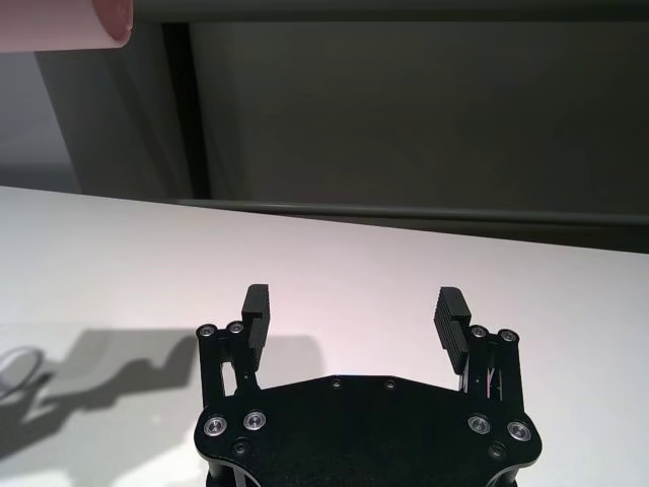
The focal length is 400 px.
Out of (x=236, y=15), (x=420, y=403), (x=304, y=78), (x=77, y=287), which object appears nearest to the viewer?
(x=420, y=403)

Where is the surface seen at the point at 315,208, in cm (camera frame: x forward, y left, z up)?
(77.7, 2.1, 7.6)

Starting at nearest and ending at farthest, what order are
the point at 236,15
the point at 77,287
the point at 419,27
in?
1. the point at 77,287
2. the point at 236,15
3. the point at 419,27

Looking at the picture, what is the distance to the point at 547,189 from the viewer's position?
2.926 feet

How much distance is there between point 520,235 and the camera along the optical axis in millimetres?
940

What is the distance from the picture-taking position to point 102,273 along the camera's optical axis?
14.99 inches

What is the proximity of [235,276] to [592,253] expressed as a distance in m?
0.358

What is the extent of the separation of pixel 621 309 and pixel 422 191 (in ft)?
2.053

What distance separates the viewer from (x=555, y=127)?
824mm

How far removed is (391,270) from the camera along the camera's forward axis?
38.1cm

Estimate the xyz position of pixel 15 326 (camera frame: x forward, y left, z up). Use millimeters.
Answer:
(316, 249, -63)

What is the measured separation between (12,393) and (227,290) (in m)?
0.163

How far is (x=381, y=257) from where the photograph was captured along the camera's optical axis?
1.321 ft

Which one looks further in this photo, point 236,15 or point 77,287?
point 236,15

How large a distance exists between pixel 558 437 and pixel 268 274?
0.255 meters

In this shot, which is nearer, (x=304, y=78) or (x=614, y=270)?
(x=614, y=270)

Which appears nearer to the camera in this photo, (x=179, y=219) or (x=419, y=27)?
(x=179, y=219)

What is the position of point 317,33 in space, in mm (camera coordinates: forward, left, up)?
(784, 18, 422)

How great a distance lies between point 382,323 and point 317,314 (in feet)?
0.175

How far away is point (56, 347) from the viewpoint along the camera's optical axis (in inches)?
11.66

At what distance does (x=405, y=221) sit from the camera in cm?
90.9

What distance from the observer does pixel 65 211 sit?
1.633 ft

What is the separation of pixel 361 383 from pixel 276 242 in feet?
1.060
